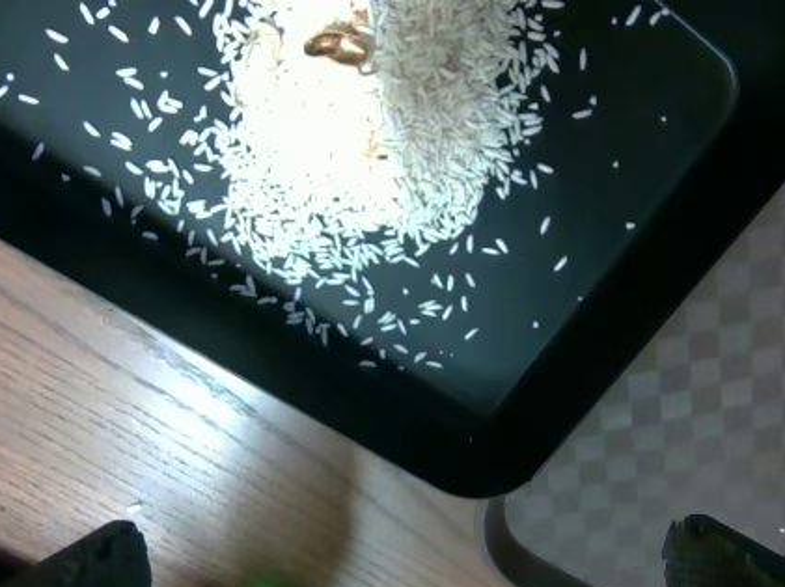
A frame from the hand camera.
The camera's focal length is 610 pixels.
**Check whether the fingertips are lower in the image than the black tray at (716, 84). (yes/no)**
Yes

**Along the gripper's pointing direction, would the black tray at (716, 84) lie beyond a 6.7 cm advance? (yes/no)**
Yes

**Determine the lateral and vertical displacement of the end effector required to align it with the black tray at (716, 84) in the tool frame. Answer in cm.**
right by 10.8 and up by 5.9

